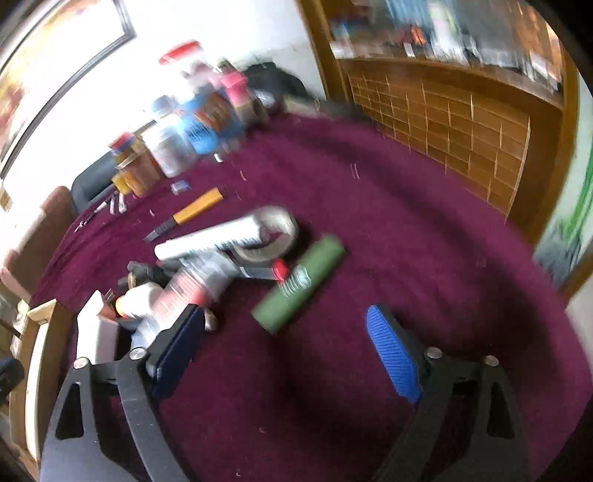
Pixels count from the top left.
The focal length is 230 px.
How wide is the green cylinder at (300, 286) from the gripper's point of view?
2.1 cm

